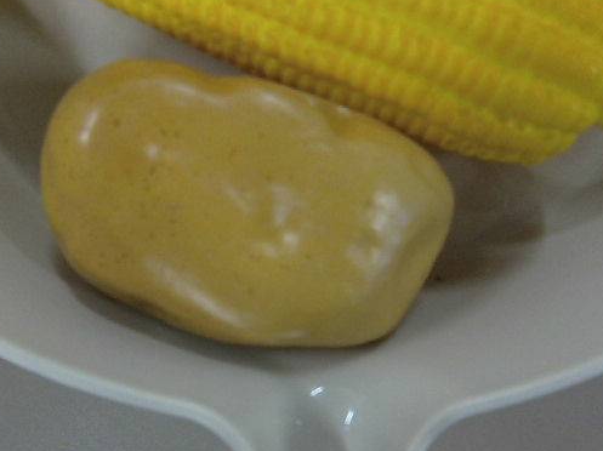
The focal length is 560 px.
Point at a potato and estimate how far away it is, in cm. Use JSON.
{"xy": [243, 207], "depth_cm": 10.9}
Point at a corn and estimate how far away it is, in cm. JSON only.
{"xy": [491, 74], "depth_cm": 11.5}
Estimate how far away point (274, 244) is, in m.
0.109
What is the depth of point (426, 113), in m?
0.119
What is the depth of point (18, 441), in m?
0.397
